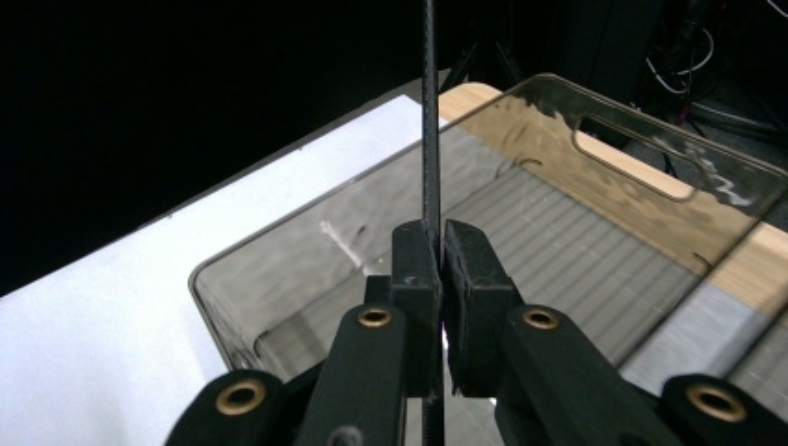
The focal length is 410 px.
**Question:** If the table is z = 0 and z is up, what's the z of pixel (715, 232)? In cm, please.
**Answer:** Approximately 2.5 cm

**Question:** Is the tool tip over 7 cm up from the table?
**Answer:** Yep

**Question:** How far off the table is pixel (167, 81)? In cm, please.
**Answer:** Approximately 2.1 cm

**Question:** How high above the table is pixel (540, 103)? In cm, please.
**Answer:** Approximately 5.2 cm

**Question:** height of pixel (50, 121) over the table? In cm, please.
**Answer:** Approximately 3.5 cm

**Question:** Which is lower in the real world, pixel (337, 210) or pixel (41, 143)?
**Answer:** Pixel (41, 143)

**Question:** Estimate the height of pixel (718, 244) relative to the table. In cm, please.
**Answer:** Approximately 1.9 cm

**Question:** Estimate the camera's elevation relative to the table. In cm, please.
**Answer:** Approximately 22.6 cm

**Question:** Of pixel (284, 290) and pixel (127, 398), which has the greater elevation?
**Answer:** Pixel (284, 290)

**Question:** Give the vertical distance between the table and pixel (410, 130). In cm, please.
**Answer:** Approximately 0.0 cm

